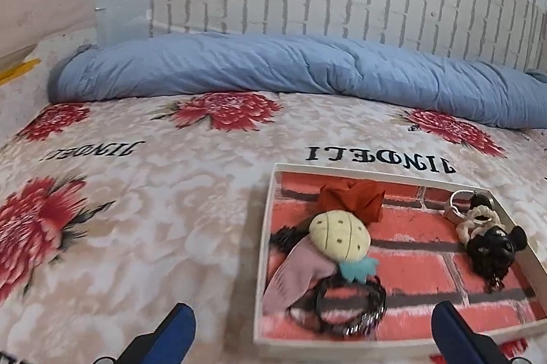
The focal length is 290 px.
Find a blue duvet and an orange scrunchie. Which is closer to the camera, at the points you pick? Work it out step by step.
Blue duvet: pixel (492, 94), depth ≈ 73.1 cm
Orange scrunchie: pixel (362, 198), depth ≈ 29.0 cm
Comparison: 29.0 < 73.1
Closer to the camera: orange scrunchie
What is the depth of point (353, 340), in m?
0.222
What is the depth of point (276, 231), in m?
0.309
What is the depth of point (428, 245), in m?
0.323
